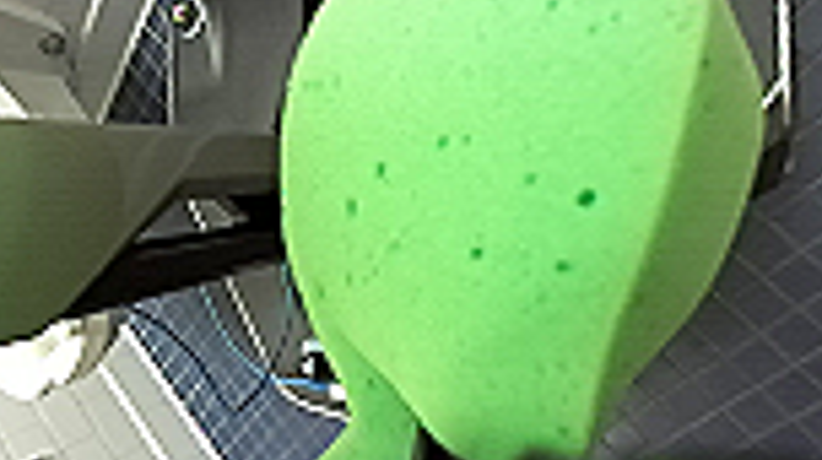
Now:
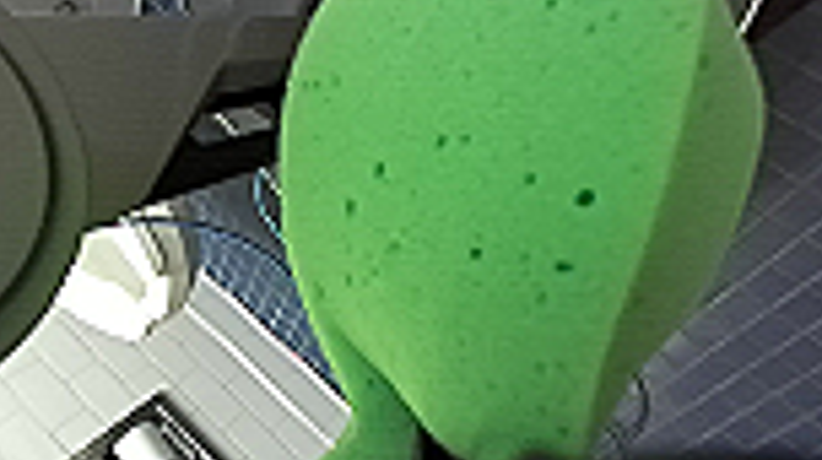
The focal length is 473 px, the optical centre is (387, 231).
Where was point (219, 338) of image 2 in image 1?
[126, 406]
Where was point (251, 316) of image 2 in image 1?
[169, 386]
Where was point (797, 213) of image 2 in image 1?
[722, 383]
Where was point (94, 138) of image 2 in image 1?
[19, 250]
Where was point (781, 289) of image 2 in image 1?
[703, 455]
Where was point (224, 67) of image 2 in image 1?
[185, 181]
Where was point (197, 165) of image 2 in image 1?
[132, 278]
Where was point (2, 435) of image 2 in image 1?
out of view
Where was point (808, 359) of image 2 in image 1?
out of view
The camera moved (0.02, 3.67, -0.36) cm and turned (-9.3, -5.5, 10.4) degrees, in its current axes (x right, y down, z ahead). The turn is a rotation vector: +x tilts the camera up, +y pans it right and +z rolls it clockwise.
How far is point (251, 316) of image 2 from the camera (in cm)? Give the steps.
In image 1: (169, 386)
Lens distortion: small
Corrected for the turn = (169, 386) rotated by (9.3, 5.5, -10.4) degrees = (252, 331)
Disparity in y = 331 - 316 = 15 px
Pixels from centre = 331 - 231 = 100 px
Depth = (focal length * move down - pixels from centre * move ahead) / disparity = (473 * 3.67 - 100 * (-0.36)) / 15 = (1735.91 - (-36)) / 15 = 1771.91 / 15 = 118.1 cm
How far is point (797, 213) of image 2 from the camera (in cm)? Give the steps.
In image 1: (722, 383)
Lens distortion: small
Corrected for the turn = (722, 383) rotated by (9.3, 5.5, -10.4) degrees = (801, 241)
Disparity in y = 241 - 213 = 28 px
Pixels from centre = 241 - 231 = 10 px
Depth = (focal length * move down - pixels from centre * move ahead) / disparity = (473 * 3.67 - 10 * (-0.36)) / 28 = (1735.91 - (-3.6)) / 28 = 1739.51 / 28 = 62.1 cm
